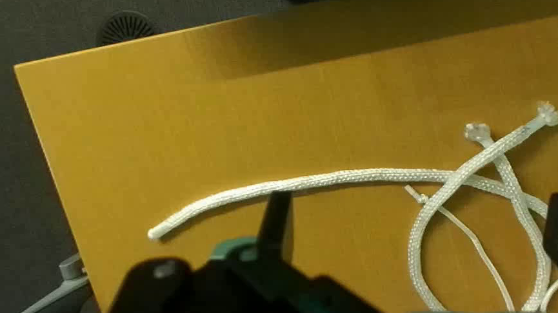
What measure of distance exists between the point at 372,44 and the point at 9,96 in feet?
5.075

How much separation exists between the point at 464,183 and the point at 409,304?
167mm

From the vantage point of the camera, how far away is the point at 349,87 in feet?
1.643

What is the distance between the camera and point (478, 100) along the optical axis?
476mm

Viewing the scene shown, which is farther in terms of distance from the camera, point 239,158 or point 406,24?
point 239,158

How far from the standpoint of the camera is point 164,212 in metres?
0.577

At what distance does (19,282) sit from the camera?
73.94 inches

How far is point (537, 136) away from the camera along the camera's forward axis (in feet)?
1.557

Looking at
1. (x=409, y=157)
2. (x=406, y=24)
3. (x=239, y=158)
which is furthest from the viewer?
(x=239, y=158)

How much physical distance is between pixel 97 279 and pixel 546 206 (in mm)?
537

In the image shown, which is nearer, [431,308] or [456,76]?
[456,76]

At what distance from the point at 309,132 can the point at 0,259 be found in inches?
68.59

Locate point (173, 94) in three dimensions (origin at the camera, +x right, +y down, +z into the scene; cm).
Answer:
(-11.6, -7.0, 54.0)

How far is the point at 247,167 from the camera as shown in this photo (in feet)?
1.796

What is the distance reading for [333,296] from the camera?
9.3 cm

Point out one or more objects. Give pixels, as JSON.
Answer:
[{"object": "looped rope", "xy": [415, 245]}, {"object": "long rope", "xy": [265, 189]}, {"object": "ropes", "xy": [381, 175]}, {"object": "thinner cord", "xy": [477, 243]}]

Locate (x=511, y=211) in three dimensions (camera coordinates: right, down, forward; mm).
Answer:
(259, 62, 503)

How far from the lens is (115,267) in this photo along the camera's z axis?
1.989 ft
